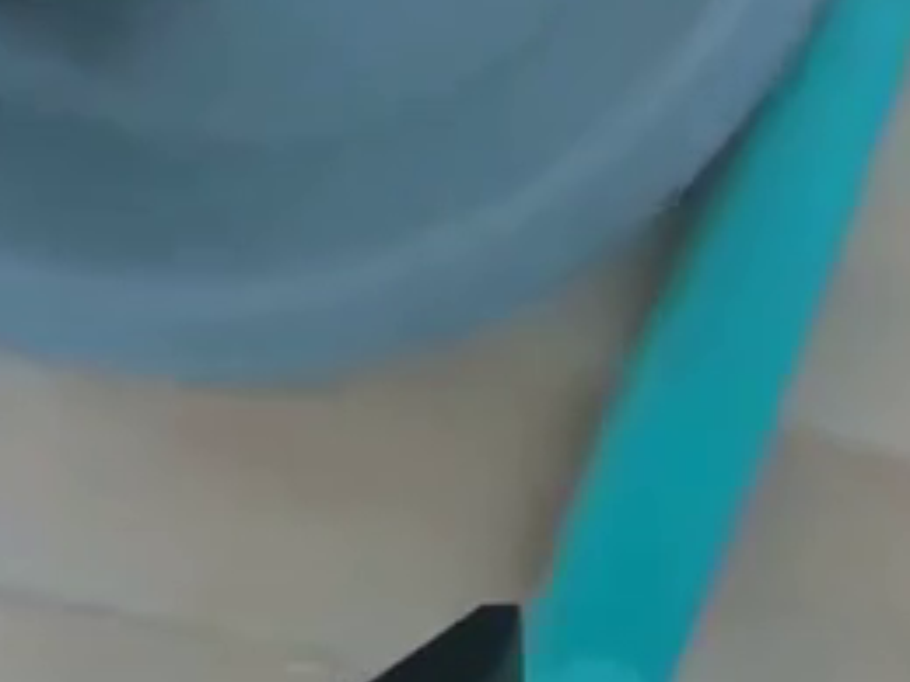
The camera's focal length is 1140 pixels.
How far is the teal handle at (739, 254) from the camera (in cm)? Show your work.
Real size ≈ 1.7 cm
Edges: (687, 234), (824, 288)
Size in pixels = √((824 - 687)² + (288 - 234)²) = 147 px
Depth = focal length · real size / size in pixels = 1140 · 1.7 / 147 = 13.2 cm
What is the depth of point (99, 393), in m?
0.141
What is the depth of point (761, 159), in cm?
12.2
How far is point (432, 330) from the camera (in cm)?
12.2
